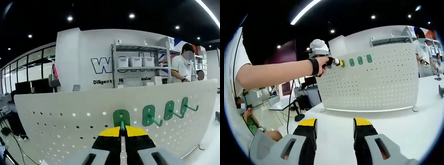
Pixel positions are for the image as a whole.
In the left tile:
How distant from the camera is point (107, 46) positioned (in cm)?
247.2

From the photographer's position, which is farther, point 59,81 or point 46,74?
point 46,74

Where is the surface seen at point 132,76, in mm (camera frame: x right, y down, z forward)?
(648, -177, 2590)

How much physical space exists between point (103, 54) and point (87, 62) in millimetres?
512

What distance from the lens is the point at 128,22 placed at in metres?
2.322

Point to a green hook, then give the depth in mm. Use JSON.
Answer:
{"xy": [121, 118], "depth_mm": 126}

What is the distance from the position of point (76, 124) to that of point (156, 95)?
0.152 meters

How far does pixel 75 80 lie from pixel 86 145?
2.331 metres

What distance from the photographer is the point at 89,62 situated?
2.474 meters

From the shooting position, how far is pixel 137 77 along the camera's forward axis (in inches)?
102.58

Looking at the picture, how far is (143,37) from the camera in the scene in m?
2.534

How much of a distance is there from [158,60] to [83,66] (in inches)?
94.63

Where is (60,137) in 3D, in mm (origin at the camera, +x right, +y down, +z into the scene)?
(-109, 112, 139)

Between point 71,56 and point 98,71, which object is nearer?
point 71,56

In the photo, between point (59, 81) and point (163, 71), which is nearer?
point (59, 81)

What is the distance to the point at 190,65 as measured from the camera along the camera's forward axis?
1.029 m

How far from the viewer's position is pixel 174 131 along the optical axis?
0.156m

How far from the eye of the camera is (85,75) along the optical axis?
2.504 m

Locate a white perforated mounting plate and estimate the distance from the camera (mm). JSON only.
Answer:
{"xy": [68, 124], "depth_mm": 136}
